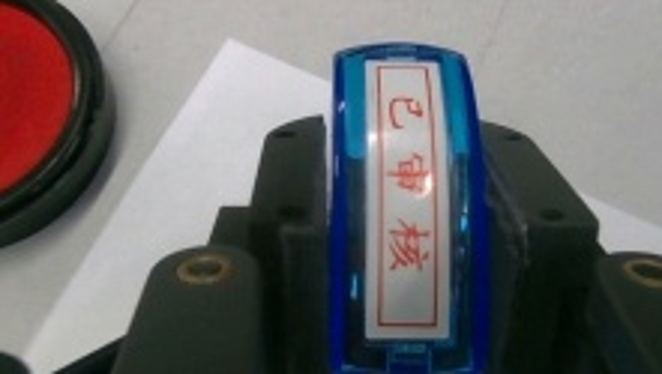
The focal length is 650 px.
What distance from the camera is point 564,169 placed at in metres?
0.16

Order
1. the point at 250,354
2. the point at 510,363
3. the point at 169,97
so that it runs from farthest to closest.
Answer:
1. the point at 169,97
2. the point at 510,363
3. the point at 250,354

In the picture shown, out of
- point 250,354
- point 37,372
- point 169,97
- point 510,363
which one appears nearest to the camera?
point 250,354

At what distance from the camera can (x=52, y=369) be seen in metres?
0.14

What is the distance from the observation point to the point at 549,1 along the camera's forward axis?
0.18 m

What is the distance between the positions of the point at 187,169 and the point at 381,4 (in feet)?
0.23

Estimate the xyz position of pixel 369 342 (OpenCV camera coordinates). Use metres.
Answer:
(0.005, 0.020, 0.083)

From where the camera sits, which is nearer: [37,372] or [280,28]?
[37,372]

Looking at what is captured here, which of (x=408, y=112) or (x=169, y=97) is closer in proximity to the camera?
(x=408, y=112)

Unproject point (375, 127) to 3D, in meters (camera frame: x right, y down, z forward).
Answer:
(0.006, -0.007, 0.081)

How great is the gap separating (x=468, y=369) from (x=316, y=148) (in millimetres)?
39

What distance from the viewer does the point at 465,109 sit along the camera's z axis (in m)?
0.08

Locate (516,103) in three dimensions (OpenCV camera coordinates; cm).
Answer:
(4.8, -2.2, 17.0)

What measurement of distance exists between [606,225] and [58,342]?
0.13m

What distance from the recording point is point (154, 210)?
156mm

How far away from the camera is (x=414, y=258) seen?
79 mm

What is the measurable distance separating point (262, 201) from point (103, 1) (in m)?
0.12

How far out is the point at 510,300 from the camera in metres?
0.08

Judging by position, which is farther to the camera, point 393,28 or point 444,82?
point 393,28

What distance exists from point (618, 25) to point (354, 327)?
0.458ft

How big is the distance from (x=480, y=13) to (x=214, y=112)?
0.08 m

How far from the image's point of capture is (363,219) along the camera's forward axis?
79 mm

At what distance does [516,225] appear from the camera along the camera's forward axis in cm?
8.1
